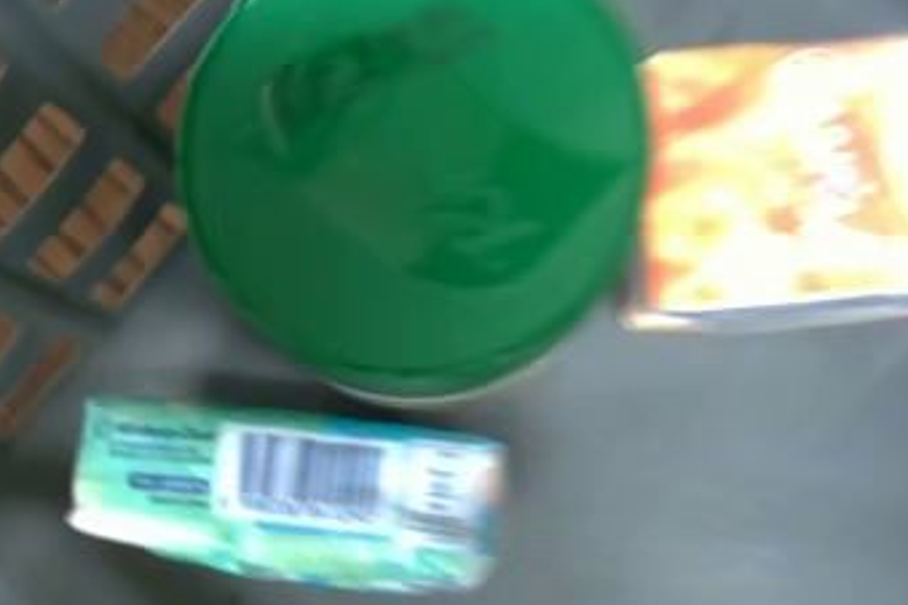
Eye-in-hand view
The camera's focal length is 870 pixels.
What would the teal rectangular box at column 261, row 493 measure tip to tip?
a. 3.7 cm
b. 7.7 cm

b

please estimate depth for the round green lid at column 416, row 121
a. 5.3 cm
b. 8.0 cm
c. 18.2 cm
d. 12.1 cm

d

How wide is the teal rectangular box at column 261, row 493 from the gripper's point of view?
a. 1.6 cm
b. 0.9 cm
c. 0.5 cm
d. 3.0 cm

d

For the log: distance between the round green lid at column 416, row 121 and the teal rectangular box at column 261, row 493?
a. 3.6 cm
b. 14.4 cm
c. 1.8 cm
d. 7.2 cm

d

